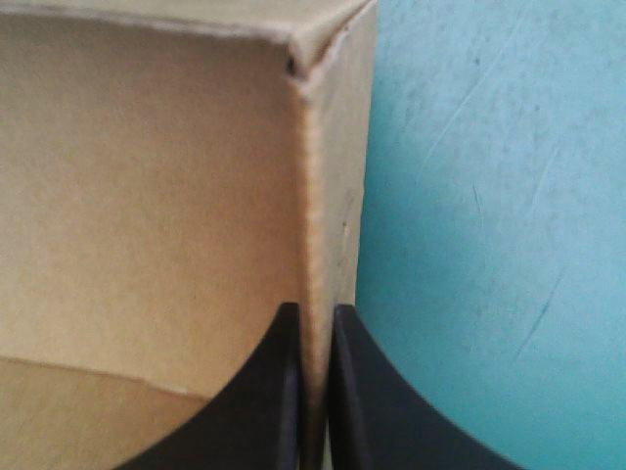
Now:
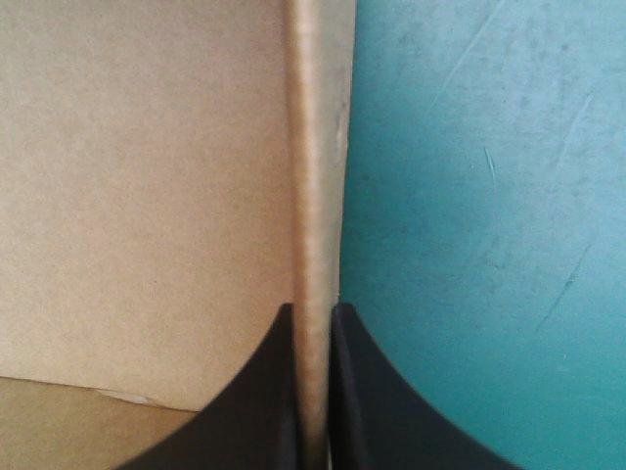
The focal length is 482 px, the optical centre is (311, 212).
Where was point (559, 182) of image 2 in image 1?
[535, 218]
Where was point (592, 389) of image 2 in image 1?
[568, 410]
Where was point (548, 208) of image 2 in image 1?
[526, 239]
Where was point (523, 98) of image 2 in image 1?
[505, 147]
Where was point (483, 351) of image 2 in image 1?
[471, 370]
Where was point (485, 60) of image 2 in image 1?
[475, 115]
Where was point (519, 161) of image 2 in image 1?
[502, 198]
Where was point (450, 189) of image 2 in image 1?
[444, 219]
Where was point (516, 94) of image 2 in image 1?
[500, 143]
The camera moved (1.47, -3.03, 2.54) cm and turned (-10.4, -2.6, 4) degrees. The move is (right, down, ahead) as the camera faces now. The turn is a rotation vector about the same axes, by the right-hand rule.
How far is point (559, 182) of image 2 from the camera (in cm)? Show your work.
Match in image 1: (535, 218)
Lens distortion: small
Corrected for the turn = (535, 218) rotated by (10.4, 2.6, -4) degrees = (563, 112)
Disparity in y = 112 − 182 = -70 px
Pixels from centre = 112 − 212 = -100 px
Depth = (focal length × move down − pixels from centre × move ahead) ÷ disparity = (482 × (-3.03) − (-100) × 2.54) ÷ (-70) = (-1460.46 − (-254)) ÷ (-70) = -1206.46 ÷ (-70) = 17.2 cm
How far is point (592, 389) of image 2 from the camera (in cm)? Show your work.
Match in image 1: (568, 410)
Lens distortion: small
Corrected for the turn = (568, 410) rotated by (10.4, 2.6, -4) degrees = (592, 299)
Disparity in y = 299 − 389 = -90 px
Pixels from centre = 299 − 212 = 87 px
Depth = (focal length × move down − pixels from centre × move ahead) ÷ disparity = (482 × (-3.03) − 87 × 2.54) ÷ (-90) = (-1460.46 − 220.98) ÷ (-90) = -1681.44 ÷ (-90) = 18.7 cm
